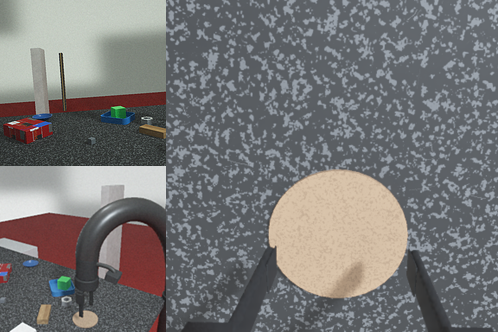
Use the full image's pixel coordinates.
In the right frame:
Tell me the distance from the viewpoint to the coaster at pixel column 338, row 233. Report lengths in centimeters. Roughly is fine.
20 centimeters

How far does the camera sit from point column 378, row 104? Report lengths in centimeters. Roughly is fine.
18 centimeters

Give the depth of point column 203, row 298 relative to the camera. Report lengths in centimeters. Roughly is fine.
22 centimeters

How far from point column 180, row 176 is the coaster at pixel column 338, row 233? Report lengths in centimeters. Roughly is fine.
11 centimeters

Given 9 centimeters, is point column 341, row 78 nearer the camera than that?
No

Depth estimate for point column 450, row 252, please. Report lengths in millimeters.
201 millimeters

